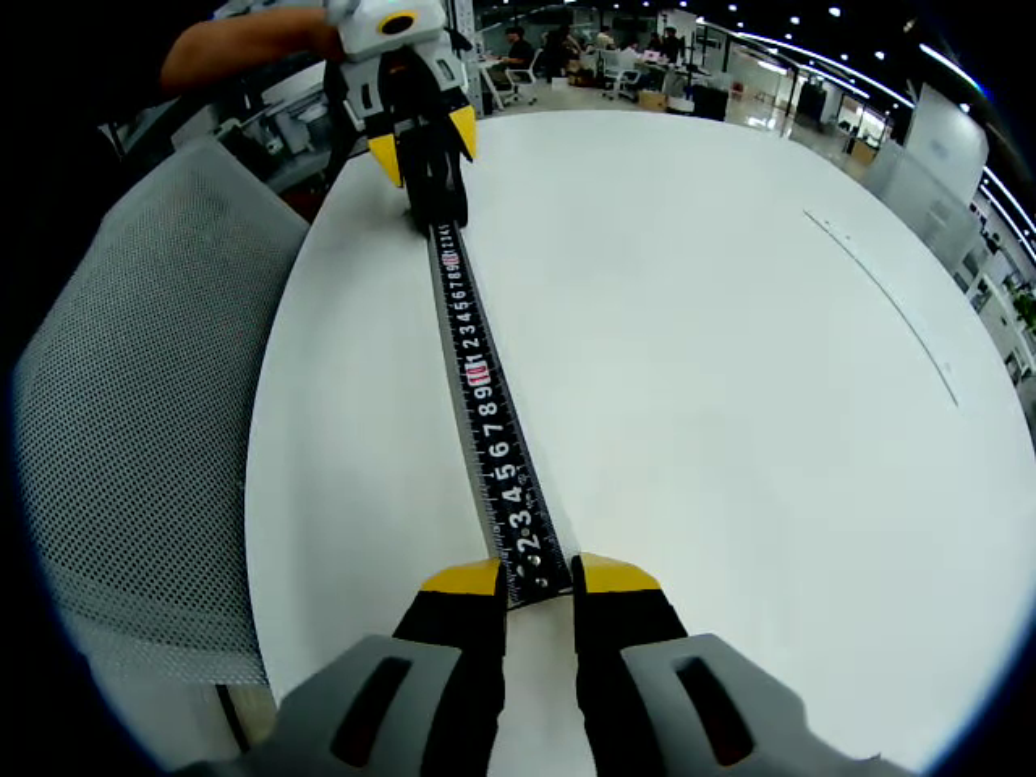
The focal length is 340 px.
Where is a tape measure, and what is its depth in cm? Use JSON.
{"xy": [509, 497], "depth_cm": 12.9}
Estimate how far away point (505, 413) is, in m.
0.152
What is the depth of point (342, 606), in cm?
11.8
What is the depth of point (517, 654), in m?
0.109
